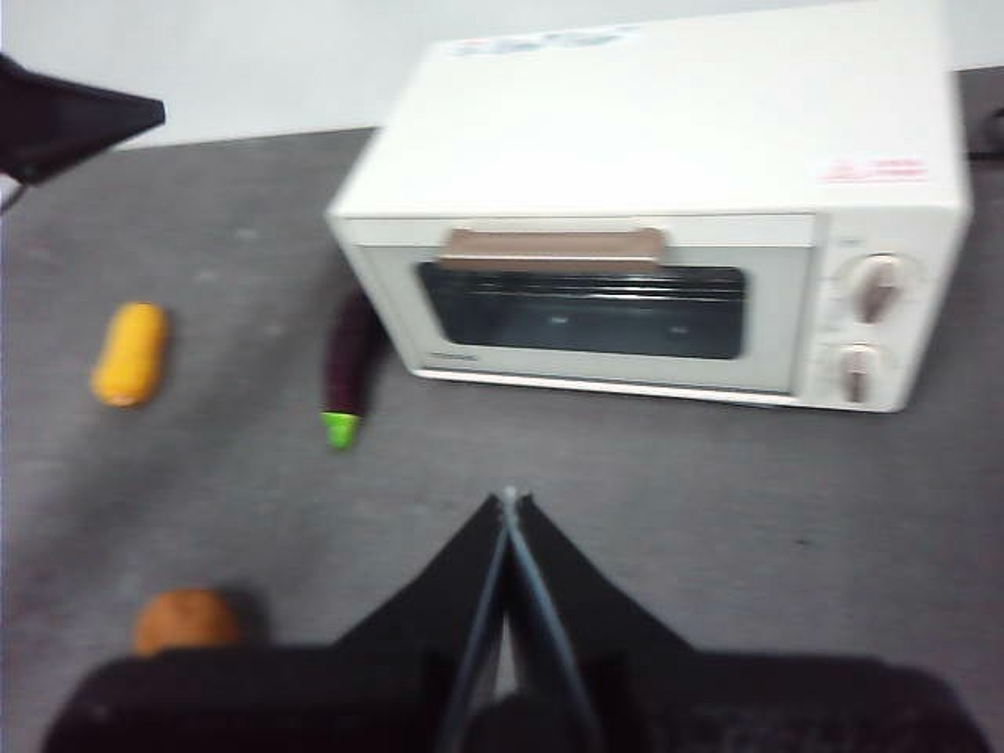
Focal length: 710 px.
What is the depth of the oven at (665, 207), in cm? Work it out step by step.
True size ~ 36.0 cm
Edge pixels: (330, 207), (970, 207)
Apparent size = 970 - 330 = 640 px
Depth = focal length * true size / apparent size = 710 * 36.0 / 640 = 39.9 cm
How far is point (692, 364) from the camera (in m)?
0.495
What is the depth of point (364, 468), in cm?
57.1
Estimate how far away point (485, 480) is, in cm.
54.3
